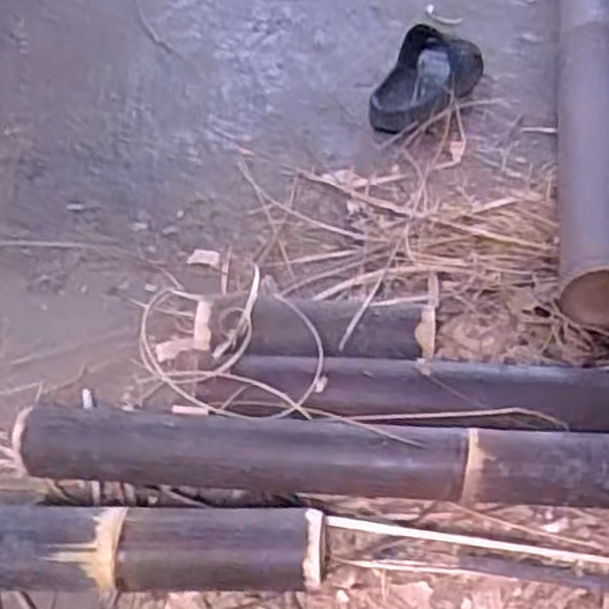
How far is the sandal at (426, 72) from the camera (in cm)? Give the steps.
Endpoints: (450, 33), (392, 135)
True size ≈ 15.2 cm
Size in the image = √((450 − 392)² + (135 − 33)²) = 117 px
Focal length ≈ 790 px
Distance = focal length × true size / size in the image = 790 × 15.2 / 117 = 102.6 cm
